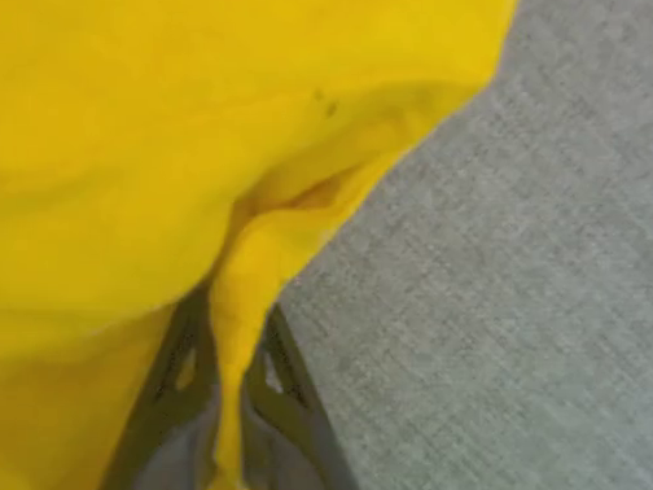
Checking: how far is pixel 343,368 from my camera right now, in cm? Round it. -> approximately 9 centimetres
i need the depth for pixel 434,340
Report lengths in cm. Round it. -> approximately 9 centimetres
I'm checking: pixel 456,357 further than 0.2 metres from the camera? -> no
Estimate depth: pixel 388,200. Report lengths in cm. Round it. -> approximately 9 centimetres
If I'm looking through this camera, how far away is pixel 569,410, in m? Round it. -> approximately 0.10 metres
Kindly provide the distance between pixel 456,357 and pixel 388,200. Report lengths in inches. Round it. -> approximately 1 inch
